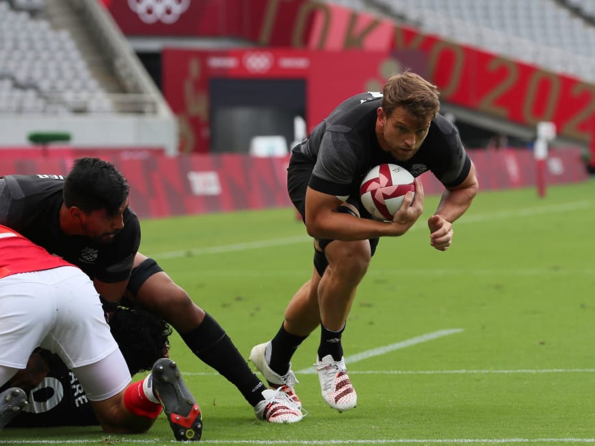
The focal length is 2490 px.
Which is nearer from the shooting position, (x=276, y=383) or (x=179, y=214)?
(x=276, y=383)

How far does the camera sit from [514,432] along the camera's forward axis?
11.7 meters

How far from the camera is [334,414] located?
43.4 feet

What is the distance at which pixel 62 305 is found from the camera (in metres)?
10.9

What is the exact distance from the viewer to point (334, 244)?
533 inches

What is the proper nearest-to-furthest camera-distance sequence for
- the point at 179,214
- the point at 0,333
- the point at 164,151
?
the point at 0,333, the point at 179,214, the point at 164,151

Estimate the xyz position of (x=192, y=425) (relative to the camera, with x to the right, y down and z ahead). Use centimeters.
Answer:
(-46, 89, 1101)

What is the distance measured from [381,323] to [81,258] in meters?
8.42

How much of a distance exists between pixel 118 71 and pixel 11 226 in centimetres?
6399

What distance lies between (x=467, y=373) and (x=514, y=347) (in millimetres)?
2153

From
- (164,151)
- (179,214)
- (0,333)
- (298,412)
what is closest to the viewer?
(0,333)

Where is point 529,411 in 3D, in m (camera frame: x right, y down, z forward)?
(1.20, 0.98, 12.90)

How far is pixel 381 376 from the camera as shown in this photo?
15.7 metres

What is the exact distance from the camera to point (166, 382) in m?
10.7

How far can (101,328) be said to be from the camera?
1121 centimetres

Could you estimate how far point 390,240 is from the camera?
37741 millimetres

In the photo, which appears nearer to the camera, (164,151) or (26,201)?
(26,201)

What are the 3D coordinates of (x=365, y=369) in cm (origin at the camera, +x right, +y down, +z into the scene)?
(44, 96, 1628)

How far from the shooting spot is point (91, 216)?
11.4 m

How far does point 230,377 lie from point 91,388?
152 centimetres

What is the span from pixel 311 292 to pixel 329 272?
0.57m

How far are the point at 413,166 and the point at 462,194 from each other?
0.81m

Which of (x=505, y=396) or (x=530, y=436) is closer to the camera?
(x=530, y=436)
